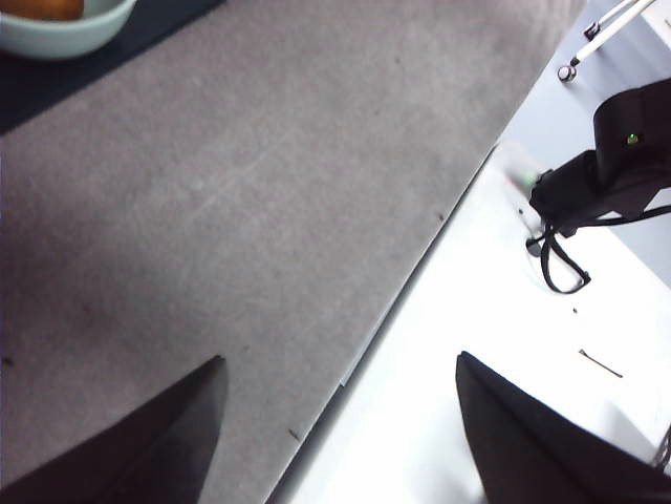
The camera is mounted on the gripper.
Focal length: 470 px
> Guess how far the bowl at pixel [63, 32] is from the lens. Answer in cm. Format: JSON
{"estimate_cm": 25.5}
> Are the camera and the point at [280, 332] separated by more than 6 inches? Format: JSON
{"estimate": true}
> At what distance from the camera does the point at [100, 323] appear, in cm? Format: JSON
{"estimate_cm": 26.3}
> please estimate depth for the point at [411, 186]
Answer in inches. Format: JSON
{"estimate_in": 16.2}
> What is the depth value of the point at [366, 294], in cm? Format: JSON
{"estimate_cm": 35.1}
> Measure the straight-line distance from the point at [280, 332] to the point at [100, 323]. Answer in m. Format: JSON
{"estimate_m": 0.105}
